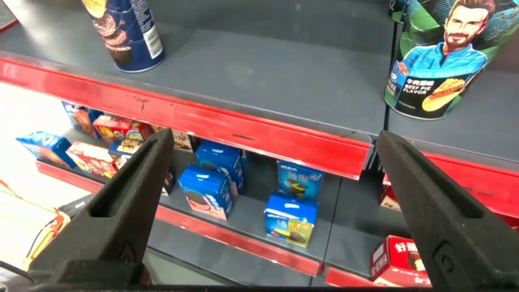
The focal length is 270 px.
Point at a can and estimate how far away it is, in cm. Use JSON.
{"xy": [122, 17], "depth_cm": 28.0}
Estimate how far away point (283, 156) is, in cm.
28.7
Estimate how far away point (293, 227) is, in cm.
50.9
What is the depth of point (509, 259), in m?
0.063
